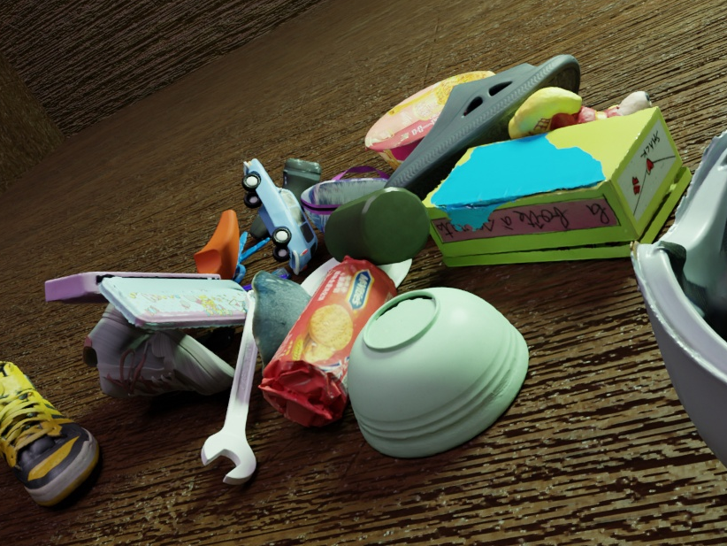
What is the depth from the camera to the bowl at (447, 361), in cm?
64.0
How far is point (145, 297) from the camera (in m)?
0.840
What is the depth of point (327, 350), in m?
0.690
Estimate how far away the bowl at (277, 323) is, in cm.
79.4
